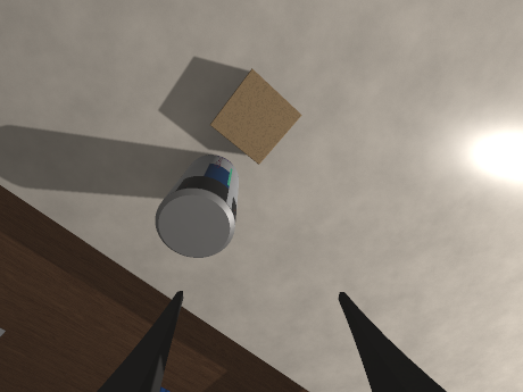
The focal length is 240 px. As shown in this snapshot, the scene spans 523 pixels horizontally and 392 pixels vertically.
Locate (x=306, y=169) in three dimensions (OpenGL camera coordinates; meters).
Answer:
(0.056, 0.034, -0.314)

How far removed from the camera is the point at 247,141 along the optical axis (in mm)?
258

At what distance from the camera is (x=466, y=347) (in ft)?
1.532

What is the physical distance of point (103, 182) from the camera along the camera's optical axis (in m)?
0.304

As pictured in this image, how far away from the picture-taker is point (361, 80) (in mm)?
277

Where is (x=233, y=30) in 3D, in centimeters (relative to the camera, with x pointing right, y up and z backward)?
(-3.0, 17.1, -25.0)

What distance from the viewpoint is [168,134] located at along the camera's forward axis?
286 mm

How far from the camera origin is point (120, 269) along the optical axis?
1367 millimetres

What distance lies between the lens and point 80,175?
29.9cm

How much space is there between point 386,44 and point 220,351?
1907 mm

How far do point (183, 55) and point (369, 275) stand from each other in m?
0.394

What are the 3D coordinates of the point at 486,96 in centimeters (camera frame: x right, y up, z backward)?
(26.3, 11.7, -29.2)

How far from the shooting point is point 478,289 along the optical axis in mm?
412

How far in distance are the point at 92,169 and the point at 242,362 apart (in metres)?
1.859

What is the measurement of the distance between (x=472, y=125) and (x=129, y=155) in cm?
42.0

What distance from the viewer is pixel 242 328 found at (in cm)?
41.7

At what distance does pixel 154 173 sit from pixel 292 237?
8.12 inches
